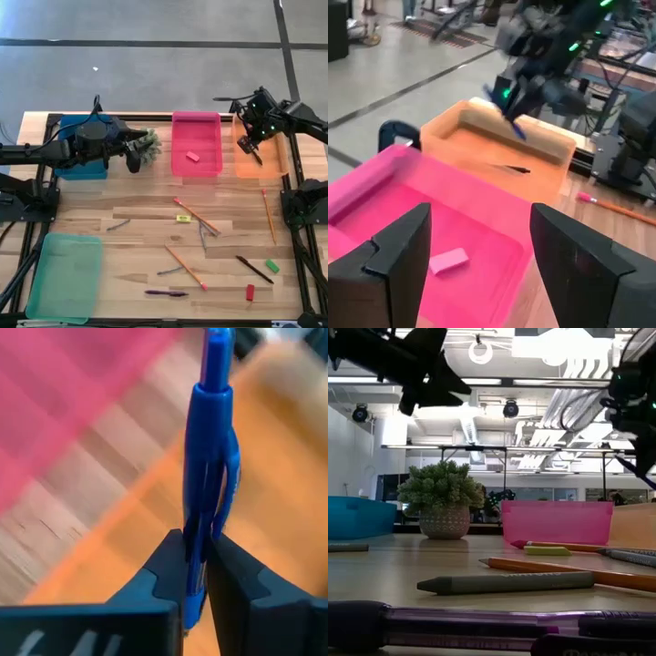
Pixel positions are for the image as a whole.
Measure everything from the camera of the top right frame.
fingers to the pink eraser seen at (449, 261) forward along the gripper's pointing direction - 9 inches.
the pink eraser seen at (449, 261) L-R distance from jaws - 1 inch to the left.
